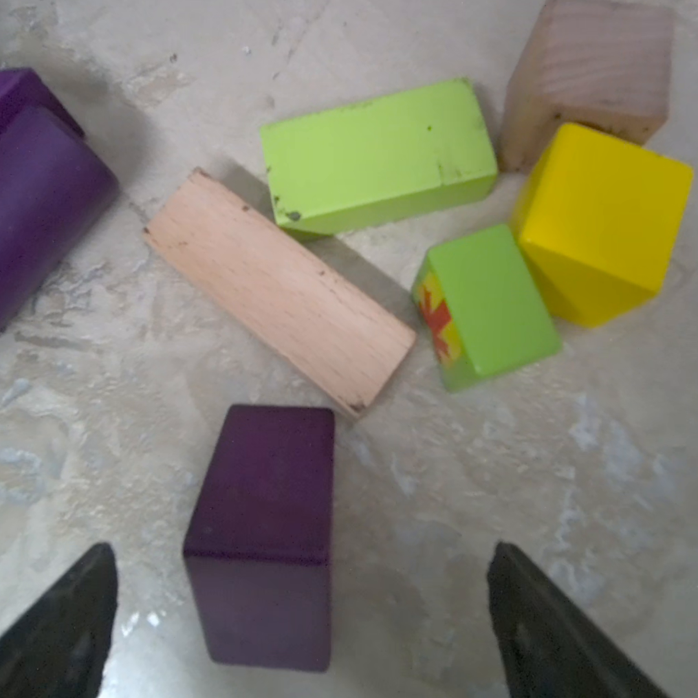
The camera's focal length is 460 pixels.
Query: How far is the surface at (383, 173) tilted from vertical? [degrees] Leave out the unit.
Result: 89
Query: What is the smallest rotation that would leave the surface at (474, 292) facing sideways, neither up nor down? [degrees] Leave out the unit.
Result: 87
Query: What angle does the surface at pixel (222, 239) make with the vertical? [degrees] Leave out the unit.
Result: 85
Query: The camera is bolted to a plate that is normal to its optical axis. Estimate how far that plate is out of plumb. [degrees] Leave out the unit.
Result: 79
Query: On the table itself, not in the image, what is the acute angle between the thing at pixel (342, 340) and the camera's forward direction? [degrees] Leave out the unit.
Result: 57
